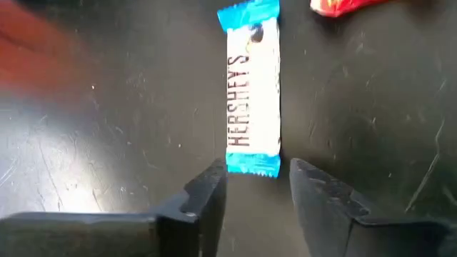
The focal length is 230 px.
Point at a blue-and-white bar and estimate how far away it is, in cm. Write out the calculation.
Pixel: (251, 90)
Opposite edges: (227, 89), (279, 88)
Apparent size = √((279 − 227)² + (89 − 88)²) = 52 px
Physical size ≈ 3.1 cm
Distance = focal length × physical size ÷ apparent size = 230 × 3.1 ÷ 52 = 13.7 cm
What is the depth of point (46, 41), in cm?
21.8
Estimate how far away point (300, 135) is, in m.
0.125
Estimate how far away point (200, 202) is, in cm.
6.7
